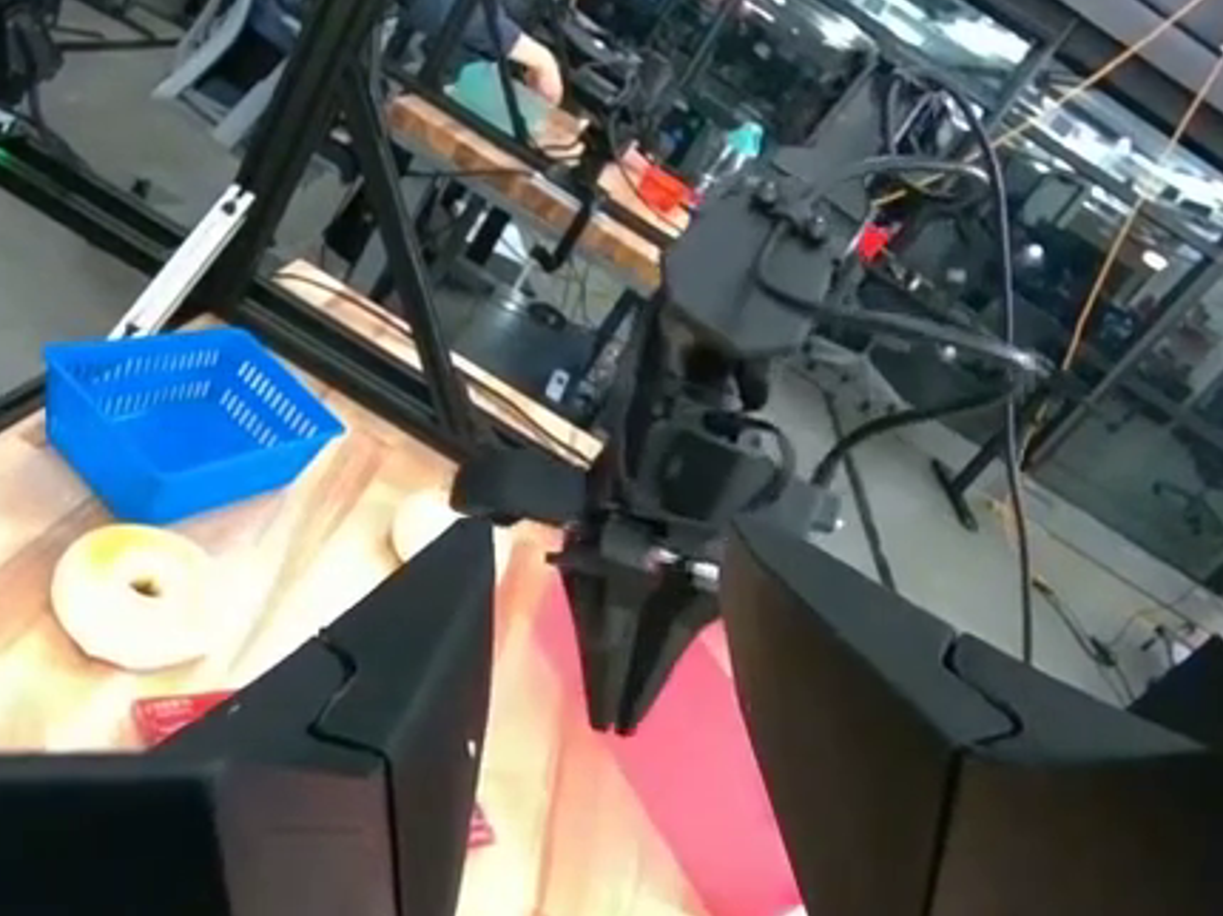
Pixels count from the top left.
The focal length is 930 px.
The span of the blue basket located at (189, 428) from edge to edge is 7 inches.
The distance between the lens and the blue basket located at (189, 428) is 24 inches.
